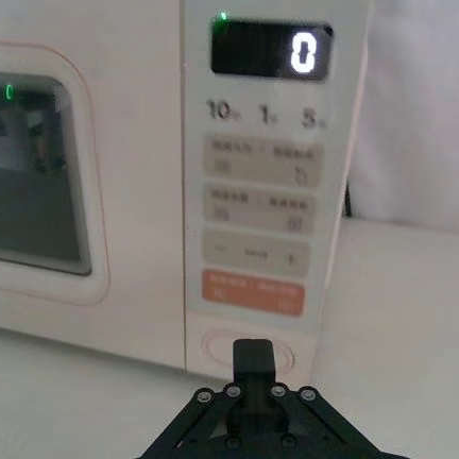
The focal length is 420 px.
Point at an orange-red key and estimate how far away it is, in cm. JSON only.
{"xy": [252, 292], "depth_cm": 23.9}
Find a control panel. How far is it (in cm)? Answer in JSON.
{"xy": [258, 177], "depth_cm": 20.8}
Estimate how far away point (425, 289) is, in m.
0.381
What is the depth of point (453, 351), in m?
0.317
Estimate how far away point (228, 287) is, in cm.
24.1
